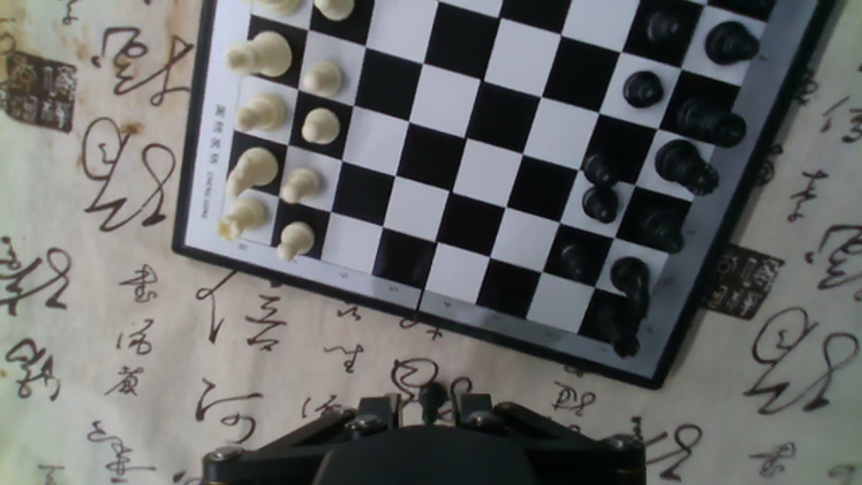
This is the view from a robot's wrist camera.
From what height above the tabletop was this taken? Approx. 25.0 cm.
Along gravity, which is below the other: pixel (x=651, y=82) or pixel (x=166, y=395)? Pixel (x=166, y=395).
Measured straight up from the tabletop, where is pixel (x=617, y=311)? Approx. 1.8 cm.
